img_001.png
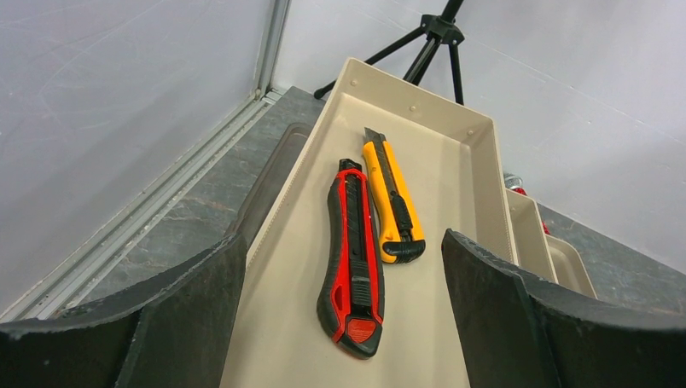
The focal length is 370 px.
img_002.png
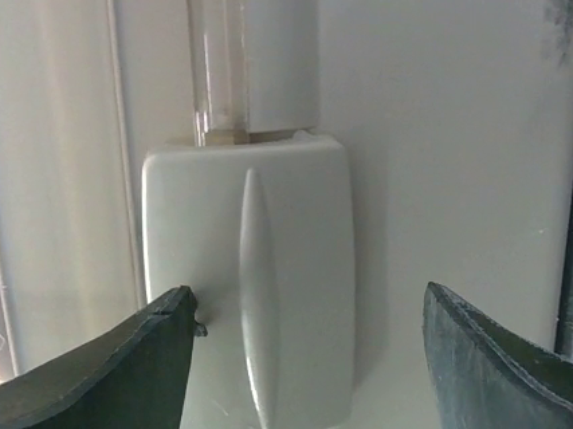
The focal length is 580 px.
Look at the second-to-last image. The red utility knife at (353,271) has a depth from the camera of 22.6 centimeters.
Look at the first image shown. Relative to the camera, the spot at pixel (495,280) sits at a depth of 9.7 centimeters.
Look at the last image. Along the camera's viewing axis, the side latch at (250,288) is 14.8 centimeters out.
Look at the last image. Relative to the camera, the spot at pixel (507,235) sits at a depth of 17.8 centimeters.
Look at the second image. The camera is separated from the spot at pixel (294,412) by 16.0 centimeters.
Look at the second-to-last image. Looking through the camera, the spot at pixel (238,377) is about 18.1 centimeters away.
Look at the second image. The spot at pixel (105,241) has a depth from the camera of 18.7 centimeters.
